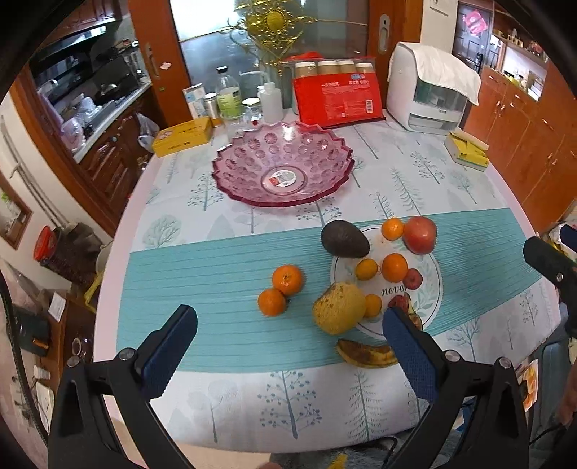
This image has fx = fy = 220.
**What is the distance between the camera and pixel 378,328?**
Roughly 29.2 cm

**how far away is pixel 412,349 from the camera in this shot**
Roughly 7.4 cm

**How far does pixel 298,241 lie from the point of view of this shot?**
Roughly 37.8 cm

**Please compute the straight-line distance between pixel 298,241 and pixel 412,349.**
Roughly 31.0 cm

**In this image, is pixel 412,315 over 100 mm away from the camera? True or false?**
True

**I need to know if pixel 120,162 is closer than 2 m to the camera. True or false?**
True

